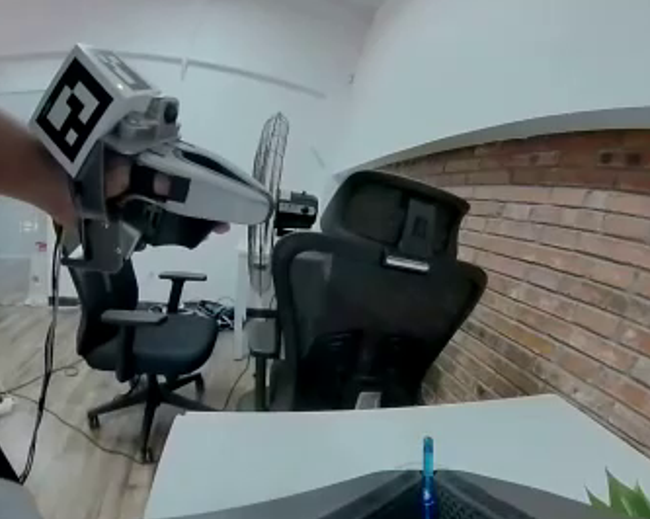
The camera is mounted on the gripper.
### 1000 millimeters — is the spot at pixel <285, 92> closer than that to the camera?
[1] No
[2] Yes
[1]

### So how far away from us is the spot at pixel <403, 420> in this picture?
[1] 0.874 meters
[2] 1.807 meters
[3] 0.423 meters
[3]

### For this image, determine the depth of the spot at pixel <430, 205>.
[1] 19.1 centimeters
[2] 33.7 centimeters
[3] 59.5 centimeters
[3]

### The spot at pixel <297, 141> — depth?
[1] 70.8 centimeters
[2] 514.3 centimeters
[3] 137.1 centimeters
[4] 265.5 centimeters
[4]

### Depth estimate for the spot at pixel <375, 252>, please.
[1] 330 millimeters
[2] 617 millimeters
[2]

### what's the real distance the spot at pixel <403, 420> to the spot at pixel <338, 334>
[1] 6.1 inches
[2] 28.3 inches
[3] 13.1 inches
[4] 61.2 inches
[3]

